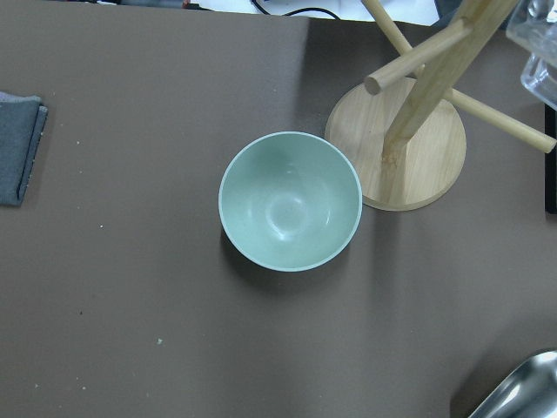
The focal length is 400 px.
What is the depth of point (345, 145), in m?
0.433
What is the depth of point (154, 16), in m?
0.484
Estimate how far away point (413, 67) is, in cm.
19.9
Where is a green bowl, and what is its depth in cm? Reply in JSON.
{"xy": [291, 191], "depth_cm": 42.3}
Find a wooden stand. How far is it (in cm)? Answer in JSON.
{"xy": [401, 137], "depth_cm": 38.7}
